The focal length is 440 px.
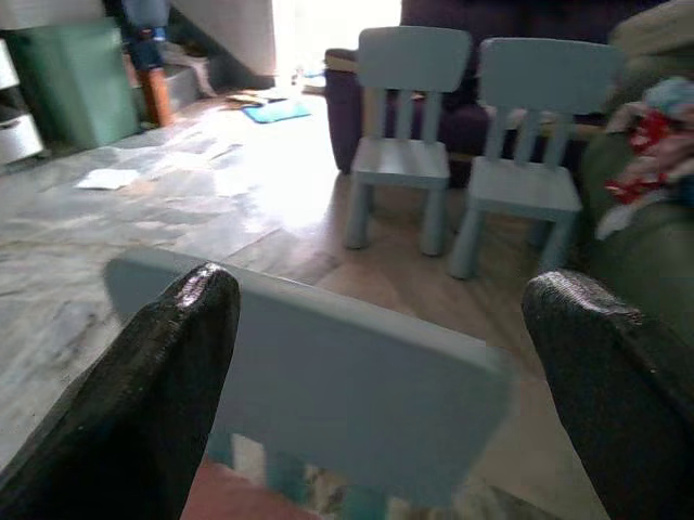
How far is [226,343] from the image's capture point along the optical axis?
0.306 ft

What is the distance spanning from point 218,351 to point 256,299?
0.271m

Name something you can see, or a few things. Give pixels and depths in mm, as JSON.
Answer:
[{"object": "backrest", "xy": [326, 379], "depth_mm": 366}]

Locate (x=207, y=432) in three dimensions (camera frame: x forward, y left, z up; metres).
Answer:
(0.087, 0.028, -0.036)

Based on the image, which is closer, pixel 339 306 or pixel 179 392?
pixel 179 392

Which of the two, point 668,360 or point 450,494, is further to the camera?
point 450,494

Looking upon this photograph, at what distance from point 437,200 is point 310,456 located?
1056 millimetres

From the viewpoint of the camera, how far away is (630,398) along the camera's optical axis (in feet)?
0.221

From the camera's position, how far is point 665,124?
102.2 cm

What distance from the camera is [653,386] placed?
0.206 ft

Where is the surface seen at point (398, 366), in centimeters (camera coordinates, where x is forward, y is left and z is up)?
(33.3, -3.9, -8.7)

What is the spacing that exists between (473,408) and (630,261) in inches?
30.68

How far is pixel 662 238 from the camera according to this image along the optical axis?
2.832 ft

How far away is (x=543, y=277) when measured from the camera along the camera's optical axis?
0.100 metres

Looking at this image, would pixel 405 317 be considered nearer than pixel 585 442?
No

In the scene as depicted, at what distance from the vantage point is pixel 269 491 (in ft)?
1.371

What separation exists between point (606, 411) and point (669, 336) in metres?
0.016

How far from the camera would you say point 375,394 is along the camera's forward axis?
0.354 m
